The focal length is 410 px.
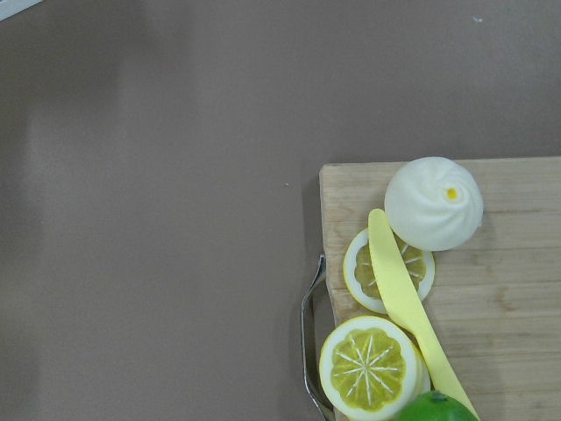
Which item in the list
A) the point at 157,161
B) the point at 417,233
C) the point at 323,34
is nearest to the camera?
the point at 417,233

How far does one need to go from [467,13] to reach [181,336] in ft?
1.053

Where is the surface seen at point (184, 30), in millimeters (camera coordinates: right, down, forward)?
(-74, -140, 312)

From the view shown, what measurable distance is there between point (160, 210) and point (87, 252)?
0.057 metres

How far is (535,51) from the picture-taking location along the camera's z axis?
0.311m

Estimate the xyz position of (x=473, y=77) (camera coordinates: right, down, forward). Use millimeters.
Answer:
(145, -102, 306)

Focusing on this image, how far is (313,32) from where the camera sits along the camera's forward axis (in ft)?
1.026

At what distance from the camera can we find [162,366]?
26.6 cm

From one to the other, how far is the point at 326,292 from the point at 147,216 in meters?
0.134

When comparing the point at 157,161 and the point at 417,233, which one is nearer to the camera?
the point at 417,233

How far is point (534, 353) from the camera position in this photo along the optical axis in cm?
25.4

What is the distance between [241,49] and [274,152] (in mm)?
85

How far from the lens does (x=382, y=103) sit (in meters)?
0.302

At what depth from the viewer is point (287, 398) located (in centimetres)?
26.3

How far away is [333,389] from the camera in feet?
0.766

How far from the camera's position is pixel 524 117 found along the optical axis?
0.986 ft

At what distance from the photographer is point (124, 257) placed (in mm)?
279

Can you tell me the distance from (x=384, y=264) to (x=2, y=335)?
0.255 m

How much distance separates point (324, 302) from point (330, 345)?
1.58 inches

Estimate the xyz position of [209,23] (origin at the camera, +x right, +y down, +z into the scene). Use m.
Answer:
(-0.055, -0.146, 0.313)

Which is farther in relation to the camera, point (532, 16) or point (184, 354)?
point (532, 16)

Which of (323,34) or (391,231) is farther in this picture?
(323,34)

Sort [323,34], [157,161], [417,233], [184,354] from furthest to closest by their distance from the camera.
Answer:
[323,34] > [157,161] > [184,354] > [417,233]
